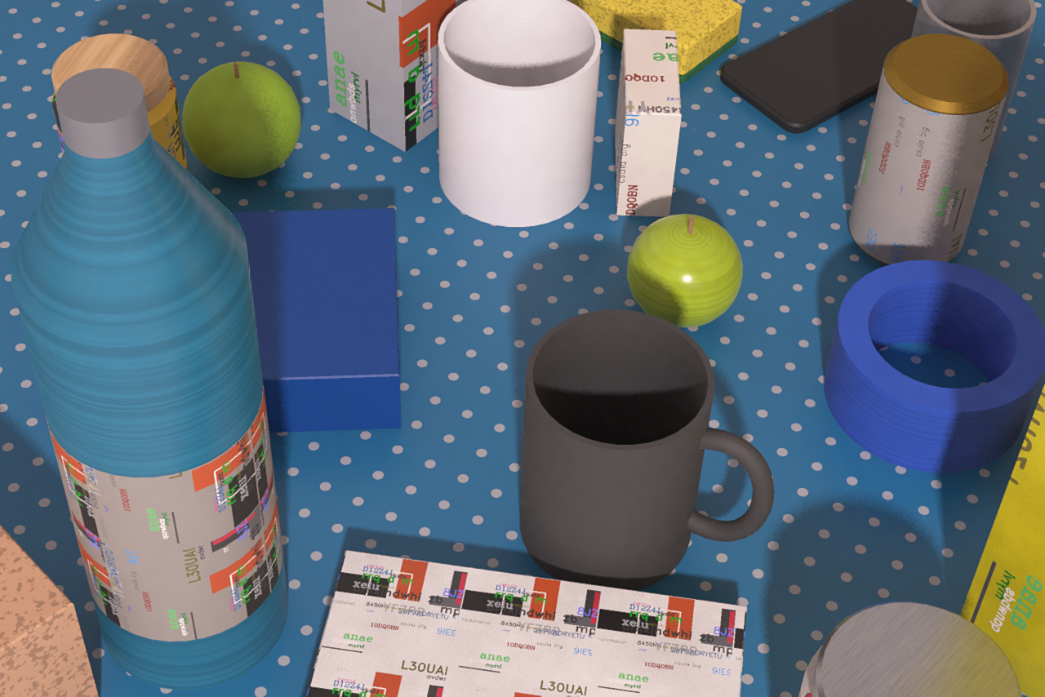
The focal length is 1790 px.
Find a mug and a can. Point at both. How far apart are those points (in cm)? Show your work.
Mug: pixel (623, 488), depth ≈ 80.0 cm
Can: pixel (927, 148), depth ≈ 94.7 cm
Gap in the image plane ≈ 23.8 cm
Depth gap = 94.7 − 80.0 = 14.7 cm
Distance = √(gap in the image plane² + depth gap²) = √(23.8² + 14.7²) = 28.0 cm
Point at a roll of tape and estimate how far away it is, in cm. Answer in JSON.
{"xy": [949, 322], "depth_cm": 96.2}
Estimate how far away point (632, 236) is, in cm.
102.9
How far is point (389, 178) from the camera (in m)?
1.057
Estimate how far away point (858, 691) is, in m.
0.715
